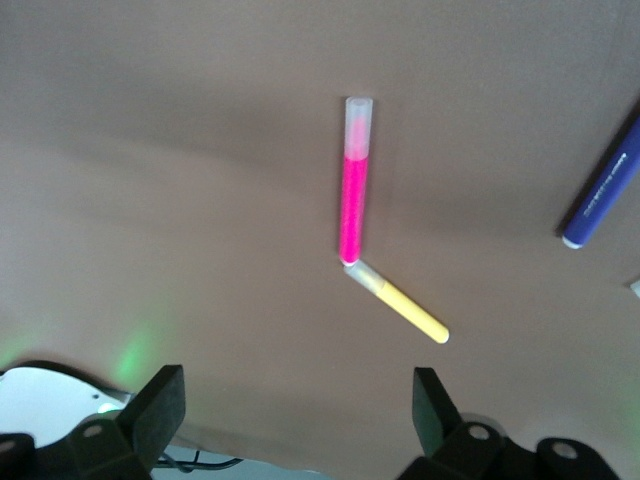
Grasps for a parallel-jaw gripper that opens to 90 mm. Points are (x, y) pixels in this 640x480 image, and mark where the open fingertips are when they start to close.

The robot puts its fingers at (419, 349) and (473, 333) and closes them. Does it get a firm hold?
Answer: No

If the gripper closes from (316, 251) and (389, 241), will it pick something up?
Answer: Yes

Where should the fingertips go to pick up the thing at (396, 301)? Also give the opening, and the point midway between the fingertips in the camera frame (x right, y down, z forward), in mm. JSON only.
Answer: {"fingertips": [[327, 260], [378, 247]], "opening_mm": 43, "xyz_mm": [24, 8, 311]}

